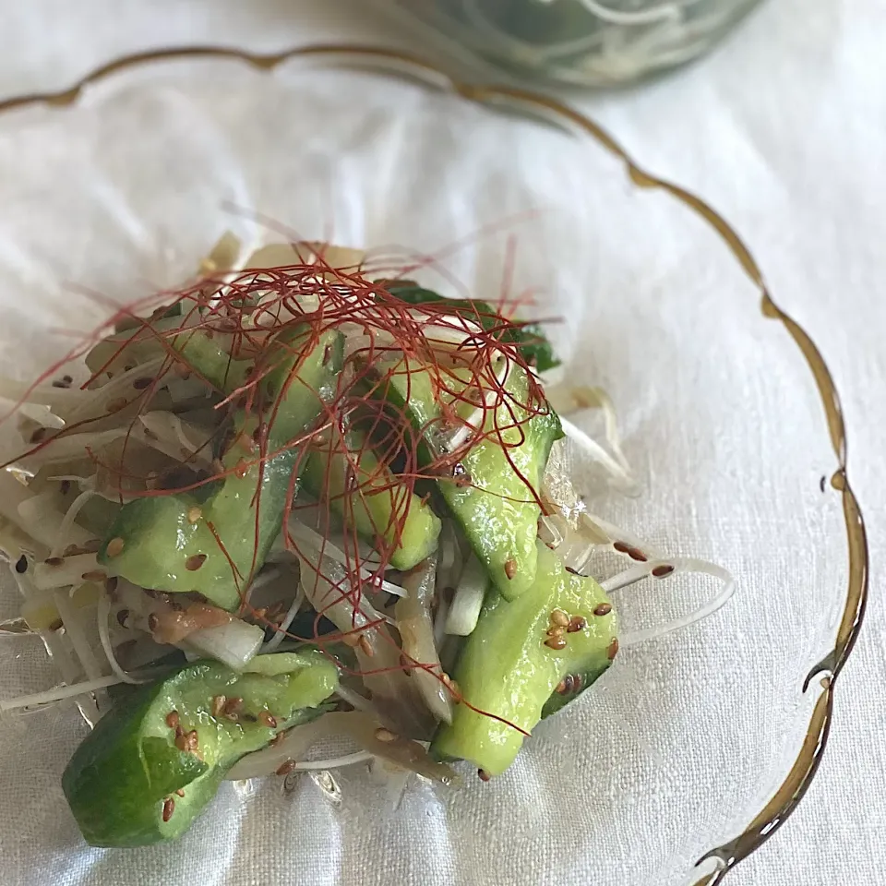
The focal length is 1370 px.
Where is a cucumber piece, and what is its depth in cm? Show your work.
Position in the image: (237, 499)
Opposite edges: (157, 588), (342, 341)
Span in the image = √((342 − 157)² + (588 − 341)²) = 309 px
Actual span ≈ 4.4 cm
Depth = focal length × actual span ÷ span in the image = 1370 × 4.4 ÷ 309 = 19.5 cm
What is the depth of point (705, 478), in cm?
23.7
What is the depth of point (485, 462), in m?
0.205
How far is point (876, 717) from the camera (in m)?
0.233
